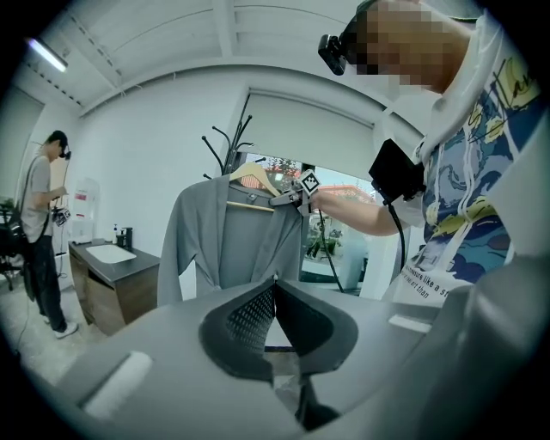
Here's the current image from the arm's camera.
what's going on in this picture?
A person wearing head-mounted gear holds up a garment on a hanger in a white room while someone else stands in the background.
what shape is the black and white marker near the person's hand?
It's square, tilted so it looks like a diamond.
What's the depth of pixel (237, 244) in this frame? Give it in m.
0.439
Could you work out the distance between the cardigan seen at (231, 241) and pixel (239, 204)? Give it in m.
0.128
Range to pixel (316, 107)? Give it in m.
1.082
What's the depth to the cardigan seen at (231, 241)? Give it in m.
0.433
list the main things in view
A grey cardigan on a wooden hanger, a black coat rack, a desk, a window with a blind, two people and black gripper jaws.
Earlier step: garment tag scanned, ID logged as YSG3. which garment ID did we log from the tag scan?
The logged garment ID was YSG3.
